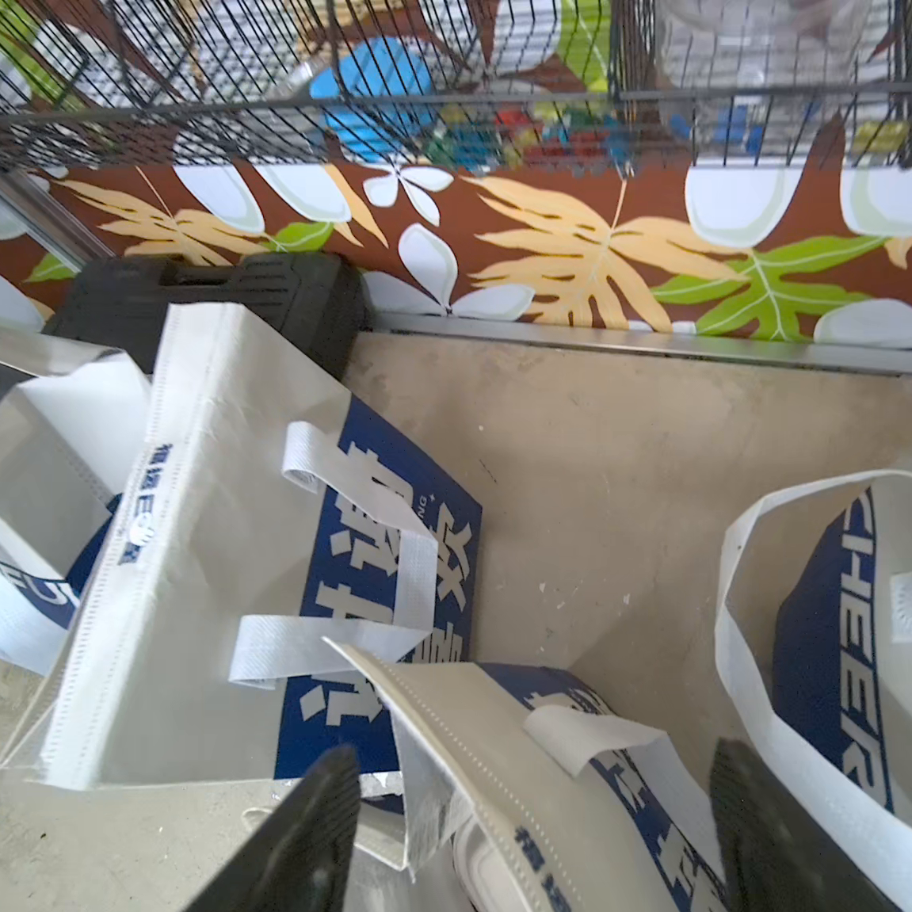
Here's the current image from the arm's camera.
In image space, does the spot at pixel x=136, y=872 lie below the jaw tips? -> yes
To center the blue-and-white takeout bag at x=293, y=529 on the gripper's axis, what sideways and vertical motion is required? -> left: 12.1 centimetres, down: 5.5 centimetres
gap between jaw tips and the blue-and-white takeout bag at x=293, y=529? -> 21.2 centimetres
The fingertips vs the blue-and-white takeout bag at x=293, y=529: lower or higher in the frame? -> lower
